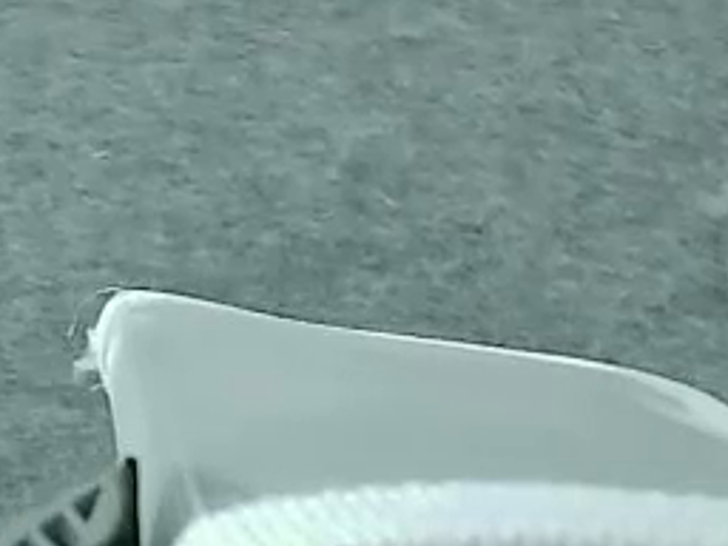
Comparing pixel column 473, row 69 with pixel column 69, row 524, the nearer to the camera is pixel column 69, row 524.
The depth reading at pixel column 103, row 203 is 349 mm.
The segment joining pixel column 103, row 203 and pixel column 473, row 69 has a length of 120 mm.
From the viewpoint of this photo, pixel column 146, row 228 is 340 mm away.
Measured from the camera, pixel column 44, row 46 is 403 mm away.
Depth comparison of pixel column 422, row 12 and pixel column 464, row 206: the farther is pixel column 422, row 12.
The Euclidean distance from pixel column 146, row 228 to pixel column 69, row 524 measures 225 mm.
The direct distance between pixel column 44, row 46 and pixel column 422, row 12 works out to 121 mm.
